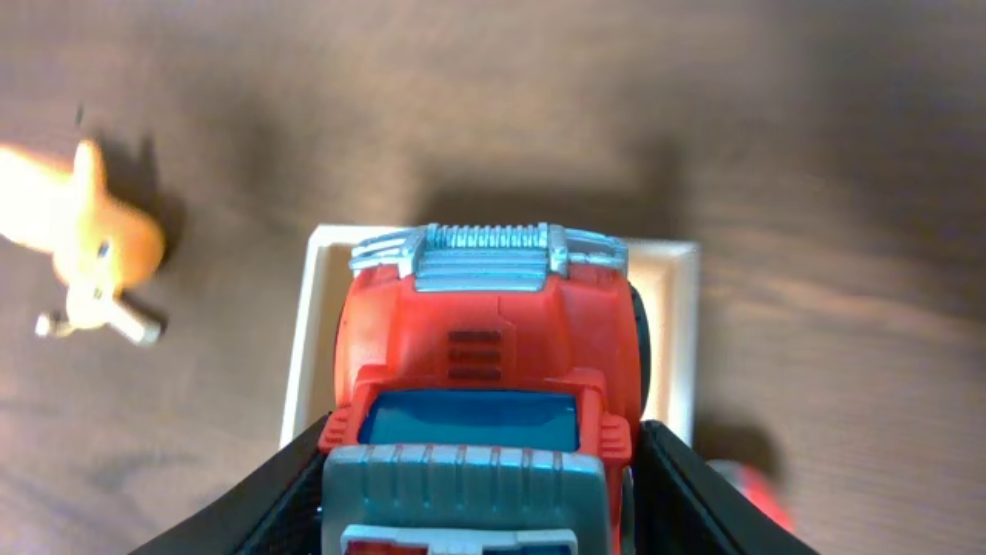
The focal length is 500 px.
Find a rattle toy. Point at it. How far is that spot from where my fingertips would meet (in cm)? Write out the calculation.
Where the fingertips would meet: pixel (487, 459), depth ≈ 9.5 cm
Rattle toy: pixel (63, 216), depth ≈ 36.0 cm
Forward = object depth - fingertip depth = 36.0 - 9.5 = 26.5 cm
Right of the fingertips ≈ -30.9 cm
Down from the fingertips ≈ -7.8 cm
Total distance = sqrt(forward^2 + right^2 + down^2) = sqrt(26.5^2 + (-30.9)^2 + (-7.8)^2) = 41.4 cm
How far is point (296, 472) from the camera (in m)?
0.069
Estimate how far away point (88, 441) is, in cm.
40.1
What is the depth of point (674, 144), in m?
0.322
